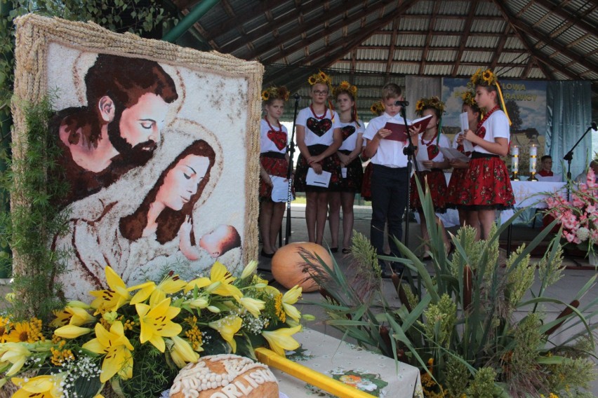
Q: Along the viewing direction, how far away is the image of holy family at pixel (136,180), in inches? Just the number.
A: 126
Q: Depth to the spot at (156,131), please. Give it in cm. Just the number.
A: 323
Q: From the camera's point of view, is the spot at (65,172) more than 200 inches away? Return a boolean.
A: false
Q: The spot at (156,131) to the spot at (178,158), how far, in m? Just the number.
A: 0.17
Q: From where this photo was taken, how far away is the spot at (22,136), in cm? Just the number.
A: 294
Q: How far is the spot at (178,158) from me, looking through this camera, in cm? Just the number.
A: 329
